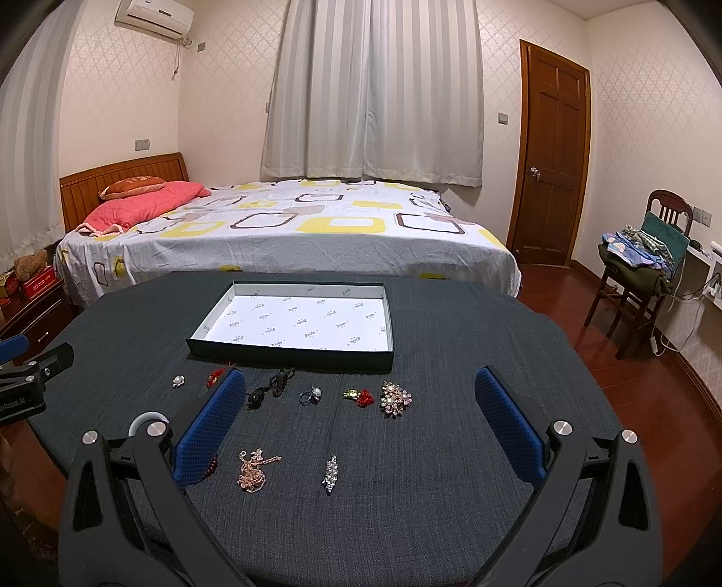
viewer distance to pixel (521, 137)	1.727 m
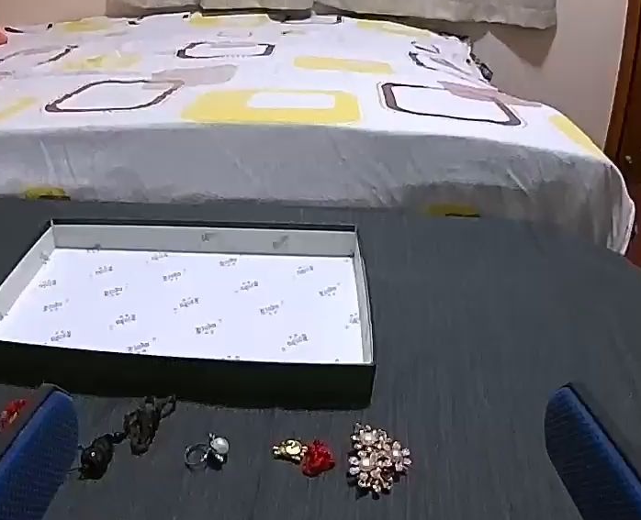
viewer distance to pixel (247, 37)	1.490 m
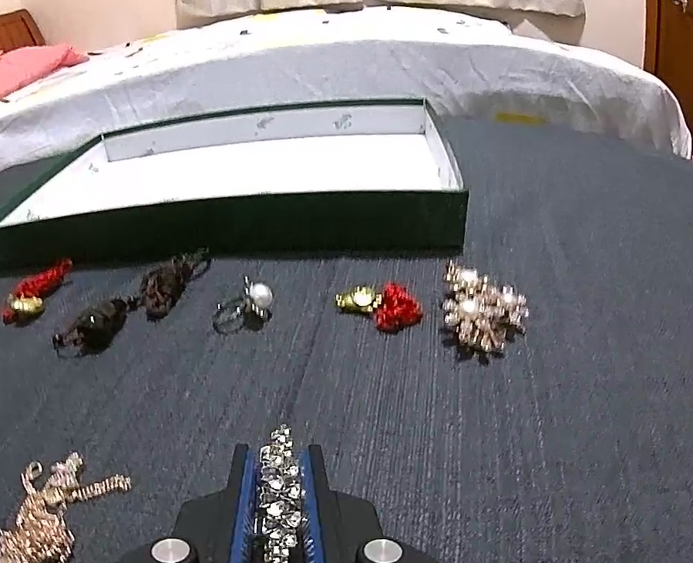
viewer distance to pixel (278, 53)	0.583 m
